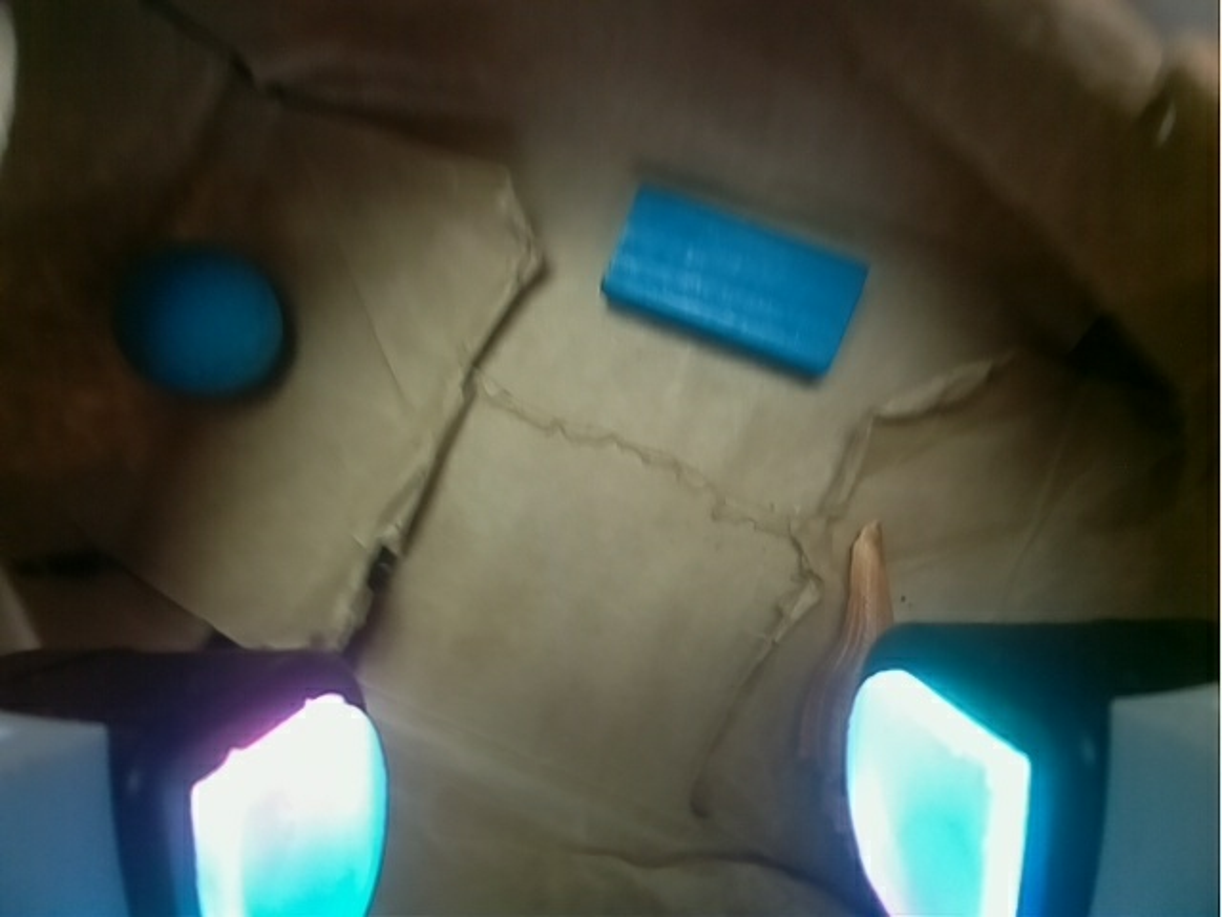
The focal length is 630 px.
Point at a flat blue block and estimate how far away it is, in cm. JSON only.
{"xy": [734, 276], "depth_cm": 16.1}
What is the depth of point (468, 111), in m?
0.173
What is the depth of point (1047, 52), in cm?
8.6
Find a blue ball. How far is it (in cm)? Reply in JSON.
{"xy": [203, 319], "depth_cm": 16.9}
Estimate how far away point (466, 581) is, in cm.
17.8
